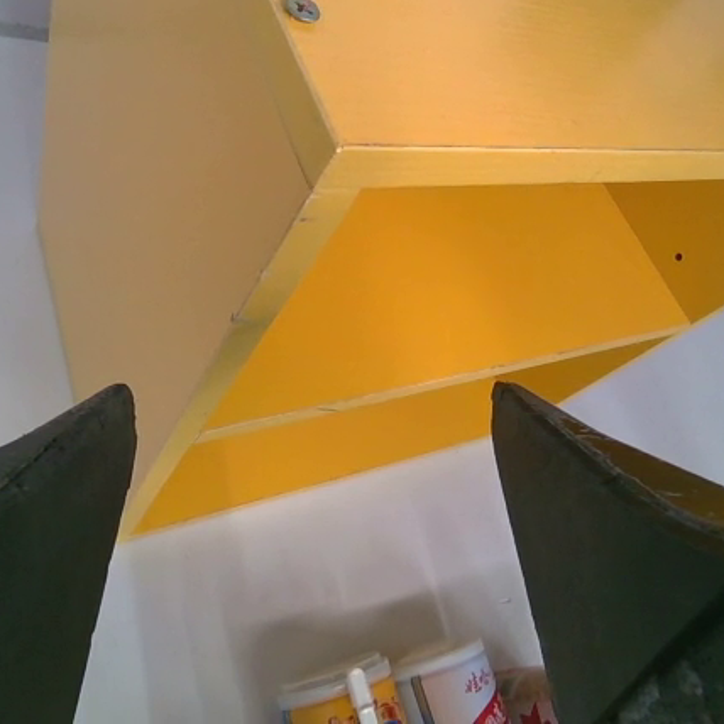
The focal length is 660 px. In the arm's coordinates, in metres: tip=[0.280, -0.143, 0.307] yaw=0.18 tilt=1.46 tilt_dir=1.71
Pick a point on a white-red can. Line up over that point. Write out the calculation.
White-red can: pixel (445, 682)
Going straight down, the gripper lands at: (125, 610)
Error right in the image ≈ 0.175 m
Error up in the image ≈ -0.037 m
Image right, in the arm's axes = (cos(yaw), sin(yaw)) = (cos(0.18), sin(0.18)) = (0.984, 0.179)
Image up, in the arm's axes = (-sin(yaw), cos(yaw)) = (-0.179, 0.984)
Move = error right × image right + error up × image up = 0.175 × (0.984, 0.179) + (-0.037) × (-0.179, 0.984) = (0.179, -0.005) m
Target = tip + move = (0.280, -0.143) + (0.179, -0.005) = (0.459, -0.148) m
Length of the move = √(0.179² + (-0.005)²) = 0.179 m
Lined up already (within 0.02 m)? 0.179 ≥ 0.02, so no
